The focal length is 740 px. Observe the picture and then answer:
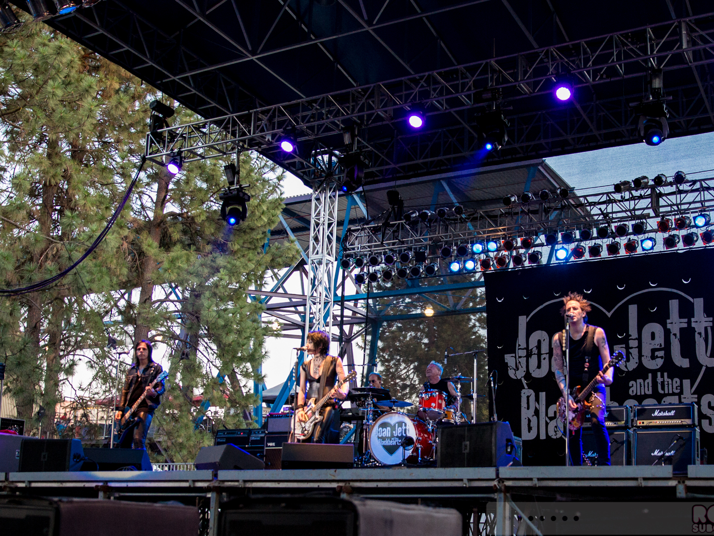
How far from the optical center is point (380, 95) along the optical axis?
37.5 feet

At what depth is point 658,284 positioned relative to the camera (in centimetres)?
1340

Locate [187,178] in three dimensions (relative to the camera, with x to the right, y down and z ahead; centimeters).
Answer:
(-355, -188, 1564)

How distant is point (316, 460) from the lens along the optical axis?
557 cm

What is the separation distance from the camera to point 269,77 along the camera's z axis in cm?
1221

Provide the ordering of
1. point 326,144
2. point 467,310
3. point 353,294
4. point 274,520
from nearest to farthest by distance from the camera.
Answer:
point 274,520
point 326,144
point 467,310
point 353,294

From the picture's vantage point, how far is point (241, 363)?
50.4 ft

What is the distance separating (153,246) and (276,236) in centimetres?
846

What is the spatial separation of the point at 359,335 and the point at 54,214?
407 inches

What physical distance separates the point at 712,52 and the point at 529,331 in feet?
20.7

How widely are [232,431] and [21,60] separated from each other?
661cm

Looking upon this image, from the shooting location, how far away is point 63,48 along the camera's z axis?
11.4m

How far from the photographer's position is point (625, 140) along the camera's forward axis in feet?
40.1

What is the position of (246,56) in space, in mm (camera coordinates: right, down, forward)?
(-1675, -3191, 11231)

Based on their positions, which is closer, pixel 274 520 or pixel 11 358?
pixel 274 520

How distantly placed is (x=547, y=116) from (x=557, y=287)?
139 inches

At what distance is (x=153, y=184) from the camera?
620 inches

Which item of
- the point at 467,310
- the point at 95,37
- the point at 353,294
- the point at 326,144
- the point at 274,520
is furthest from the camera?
the point at 353,294

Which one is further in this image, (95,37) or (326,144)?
(326,144)

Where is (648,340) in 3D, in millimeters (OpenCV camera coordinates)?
(5217, 1304, 13276)

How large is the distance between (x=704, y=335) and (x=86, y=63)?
1260 centimetres

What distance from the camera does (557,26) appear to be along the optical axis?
34.6 ft
